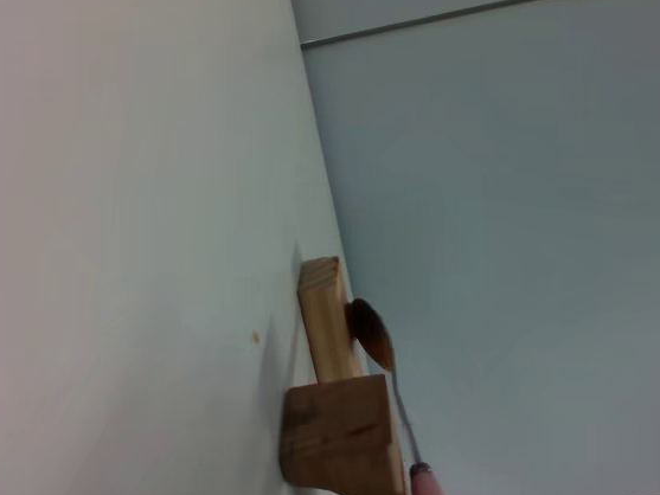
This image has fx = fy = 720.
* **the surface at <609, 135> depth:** 469 millimeters
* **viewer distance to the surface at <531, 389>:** 544 millimeters
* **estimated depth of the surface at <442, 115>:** 469 millimeters
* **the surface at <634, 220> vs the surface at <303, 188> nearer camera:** the surface at <303, 188>
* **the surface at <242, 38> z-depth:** 252 millimeters
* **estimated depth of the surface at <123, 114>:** 122 millimeters
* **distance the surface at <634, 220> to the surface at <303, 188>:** 262 millimeters
